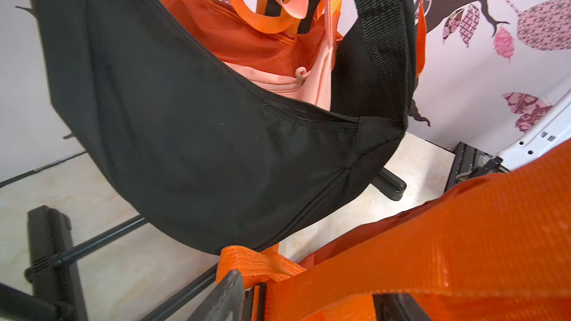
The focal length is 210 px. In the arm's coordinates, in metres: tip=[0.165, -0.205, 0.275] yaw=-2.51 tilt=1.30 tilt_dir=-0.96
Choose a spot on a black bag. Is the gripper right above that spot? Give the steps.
Black bag: at (232, 161)
Spot straight below the gripper: (304, 282)
Offset right in the image ≈ -0.066 m
Offset up in the image ≈ 0.114 m
Image right, in the arm's axes = (cos(yaw), sin(yaw)) = (cos(-2.51), sin(-2.51)) = (-0.807, -0.590)
Image up, in the arm's axes = (-sin(yaw), cos(yaw)) = (0.590, -0.807)
Move = offset right · image right + offset up · image up = -0.066 · (-0.807, -0.590) + 0.114 · (0.590, -0.807) = (0.121, -0.053) m
Goal = tip + move = (0.165, -0.205) + (0.121, -0.053) = (0.286, -0.258) m
Distance to move = √(0.121² + (-0.053)²) = 0.132 m
Lined up (within 0.02 m)? 0.132 ≥ 0.02, so no
